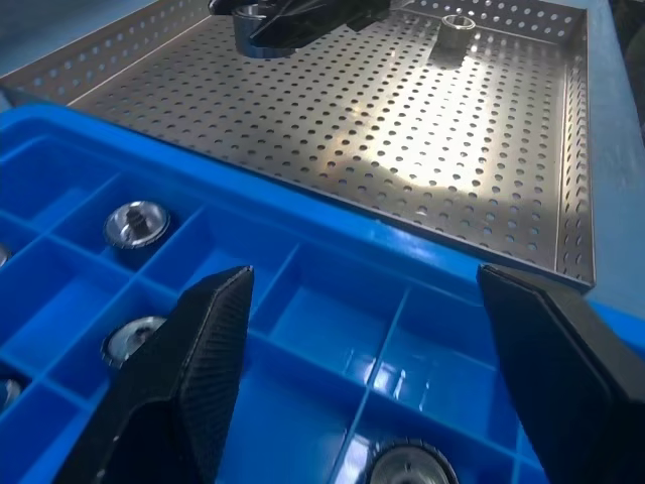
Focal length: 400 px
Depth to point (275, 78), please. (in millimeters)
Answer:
368
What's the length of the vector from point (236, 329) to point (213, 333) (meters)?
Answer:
0.016
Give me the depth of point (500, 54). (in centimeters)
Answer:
42.6
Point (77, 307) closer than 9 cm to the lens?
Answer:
Nope
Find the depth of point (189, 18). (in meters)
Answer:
0.418
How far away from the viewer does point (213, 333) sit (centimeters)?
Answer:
7.3
